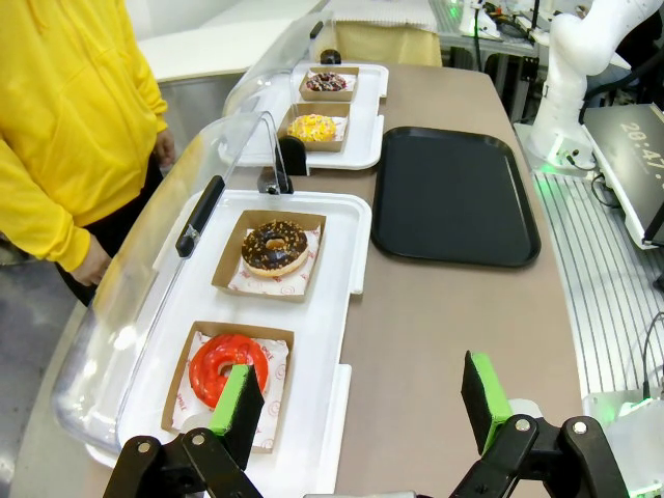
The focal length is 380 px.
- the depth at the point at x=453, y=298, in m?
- 0.48m
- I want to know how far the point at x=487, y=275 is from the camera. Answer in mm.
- 503mm
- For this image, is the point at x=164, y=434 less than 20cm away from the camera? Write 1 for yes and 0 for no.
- 0
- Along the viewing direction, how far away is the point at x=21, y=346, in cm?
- 136cm
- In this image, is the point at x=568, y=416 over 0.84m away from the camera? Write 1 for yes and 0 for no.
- 0
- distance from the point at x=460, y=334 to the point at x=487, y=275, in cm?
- 11cm
